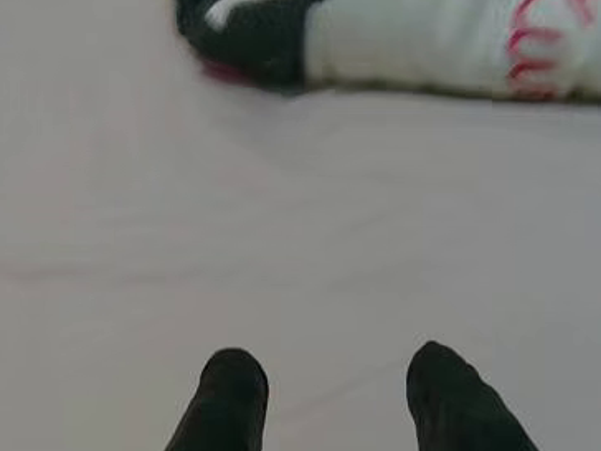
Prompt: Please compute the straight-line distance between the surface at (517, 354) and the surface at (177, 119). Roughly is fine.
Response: 23cm.

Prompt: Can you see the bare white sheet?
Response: Yes.

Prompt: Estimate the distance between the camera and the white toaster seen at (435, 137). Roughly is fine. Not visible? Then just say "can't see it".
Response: can't see it

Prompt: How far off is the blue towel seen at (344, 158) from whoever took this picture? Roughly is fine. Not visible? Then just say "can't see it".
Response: can't see it

